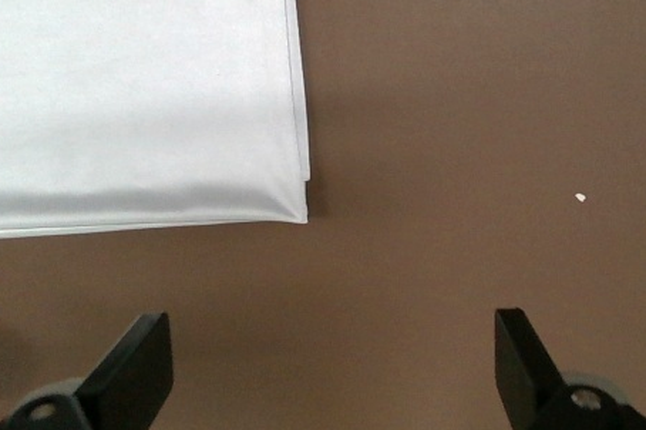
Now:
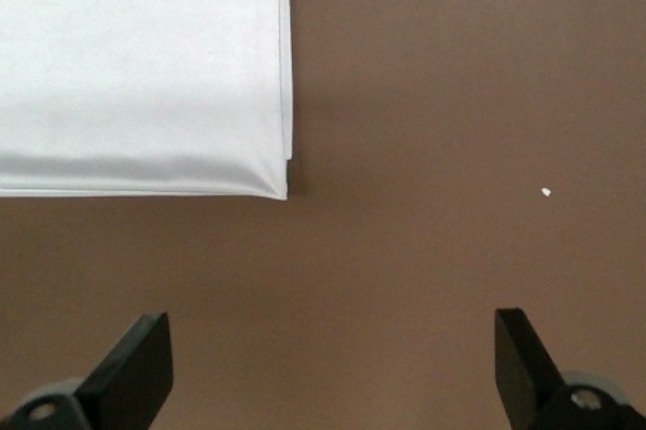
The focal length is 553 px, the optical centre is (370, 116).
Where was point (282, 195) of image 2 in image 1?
[302, 219]
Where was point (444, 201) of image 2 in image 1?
[473, 213]
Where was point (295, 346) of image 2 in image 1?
[326, 374]
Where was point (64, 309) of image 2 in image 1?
[86, 349]
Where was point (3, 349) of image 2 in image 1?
[26, 394]
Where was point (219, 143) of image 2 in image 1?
[234, 167]
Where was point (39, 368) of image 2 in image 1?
hidden
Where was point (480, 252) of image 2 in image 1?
[514, 264]
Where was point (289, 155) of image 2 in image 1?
[307, 176]
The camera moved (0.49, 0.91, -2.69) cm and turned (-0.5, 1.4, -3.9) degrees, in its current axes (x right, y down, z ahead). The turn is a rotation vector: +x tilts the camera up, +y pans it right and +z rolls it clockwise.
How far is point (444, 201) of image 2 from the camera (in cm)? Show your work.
Same point in image 1: (473, 213)
Lens distortion: small
Corrected for the turn = (473, 213) rotated by (0.5, -1.4, 3.9) degrees = (452, 214)
Shift in y = 214 - 201 = 13 px
Pixels from centre = 214 - 116 = 98 px
Depth = (focal length · move down - pixels from centre · move ahead) / shift = (553 · 0.91 - 98 · (-2.69)) / 13 = (503.23 - (-263.62)) / 13 = 766.85 / 13 = 59.0 cm
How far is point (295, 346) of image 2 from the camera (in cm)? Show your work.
Same point in image 1: (326, 374)
Lens distortion: small
Corrected for the turn = (326, 374) rotated by (0.5, -1.4, 3.9) degrees = (295, 365)
Shift in y = 365 - 346 = 19 px
Pixels from centre = 365 - 116 = 249 px
Depth = (focal length · move down - pixels from centre · move ahead) / shift = (553 · 0.91 - 249 · (-2.69)) / 19 = (503.23 - (-669.81)) / 19 = 1173.04 / 19 = 61.7 cm
